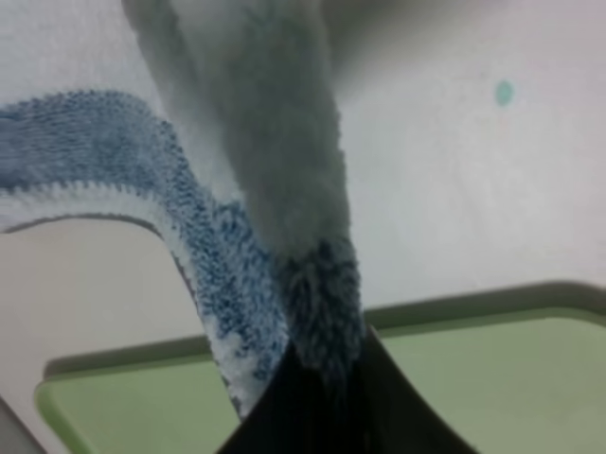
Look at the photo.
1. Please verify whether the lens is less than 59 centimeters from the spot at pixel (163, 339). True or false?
true
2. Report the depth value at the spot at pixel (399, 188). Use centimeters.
about 24.0 centimeters
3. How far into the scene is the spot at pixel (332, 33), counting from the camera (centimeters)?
about 21.1 centimeters
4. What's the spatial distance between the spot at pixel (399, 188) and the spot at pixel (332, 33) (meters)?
about 0.068 meters
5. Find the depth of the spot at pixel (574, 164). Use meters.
about 0.215 meters
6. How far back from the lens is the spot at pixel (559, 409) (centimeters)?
about 28.0 centimeters
